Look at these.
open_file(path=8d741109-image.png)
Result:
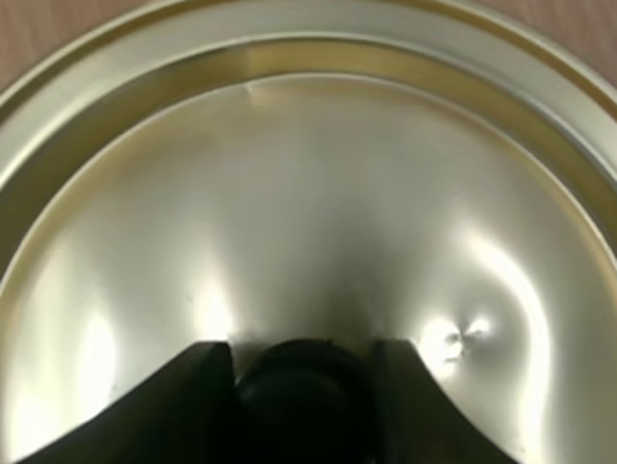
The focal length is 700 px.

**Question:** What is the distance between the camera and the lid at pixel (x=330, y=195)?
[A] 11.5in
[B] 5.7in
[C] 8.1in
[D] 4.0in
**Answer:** B

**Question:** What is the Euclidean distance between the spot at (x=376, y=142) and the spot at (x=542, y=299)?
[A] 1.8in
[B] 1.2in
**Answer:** A

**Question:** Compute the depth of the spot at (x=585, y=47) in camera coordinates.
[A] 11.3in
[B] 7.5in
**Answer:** B

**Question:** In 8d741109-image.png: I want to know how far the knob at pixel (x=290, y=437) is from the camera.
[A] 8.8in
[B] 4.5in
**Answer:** B

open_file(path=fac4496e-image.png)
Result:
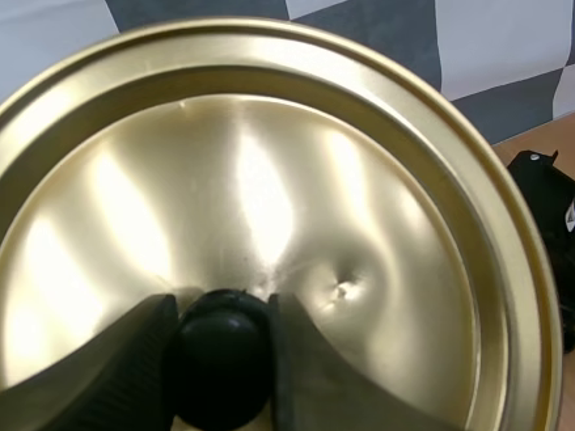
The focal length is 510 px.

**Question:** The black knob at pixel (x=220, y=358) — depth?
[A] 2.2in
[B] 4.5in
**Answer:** B

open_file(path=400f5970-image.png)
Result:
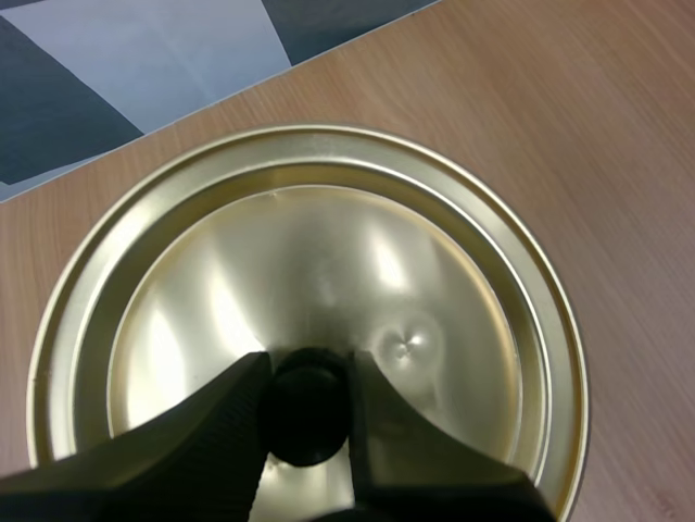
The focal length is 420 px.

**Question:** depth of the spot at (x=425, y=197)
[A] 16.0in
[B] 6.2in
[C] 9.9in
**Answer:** B

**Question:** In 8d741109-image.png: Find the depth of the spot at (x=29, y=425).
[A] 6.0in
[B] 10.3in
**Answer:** A

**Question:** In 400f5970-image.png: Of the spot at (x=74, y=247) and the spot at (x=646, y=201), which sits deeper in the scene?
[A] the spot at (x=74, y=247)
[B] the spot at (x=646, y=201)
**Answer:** A

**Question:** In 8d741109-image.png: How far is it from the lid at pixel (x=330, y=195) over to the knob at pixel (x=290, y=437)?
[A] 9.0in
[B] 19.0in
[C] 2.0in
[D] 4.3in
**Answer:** C

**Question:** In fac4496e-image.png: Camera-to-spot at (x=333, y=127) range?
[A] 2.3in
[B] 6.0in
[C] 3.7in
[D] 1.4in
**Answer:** B

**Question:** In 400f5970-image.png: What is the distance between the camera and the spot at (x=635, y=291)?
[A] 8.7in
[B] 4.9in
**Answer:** A

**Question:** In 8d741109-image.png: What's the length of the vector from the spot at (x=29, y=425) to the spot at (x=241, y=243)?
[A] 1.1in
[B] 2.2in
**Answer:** B

